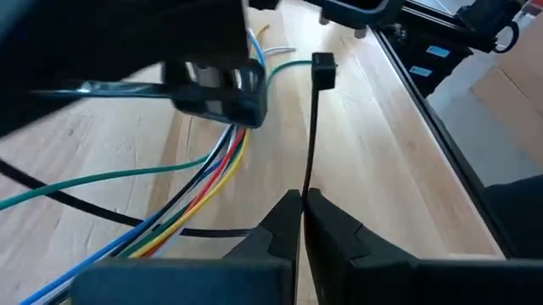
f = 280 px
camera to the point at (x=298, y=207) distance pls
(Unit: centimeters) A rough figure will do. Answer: approx. 9 cm
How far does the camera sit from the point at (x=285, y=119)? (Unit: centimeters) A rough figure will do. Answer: approx. 21 cm
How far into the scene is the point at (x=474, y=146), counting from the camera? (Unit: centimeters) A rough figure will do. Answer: approx. 186 cm
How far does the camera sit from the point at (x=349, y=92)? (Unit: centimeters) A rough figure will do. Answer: approx. 27 cm
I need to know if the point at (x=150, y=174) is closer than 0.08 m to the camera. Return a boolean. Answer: false
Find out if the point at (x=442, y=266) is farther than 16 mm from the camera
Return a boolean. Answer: true
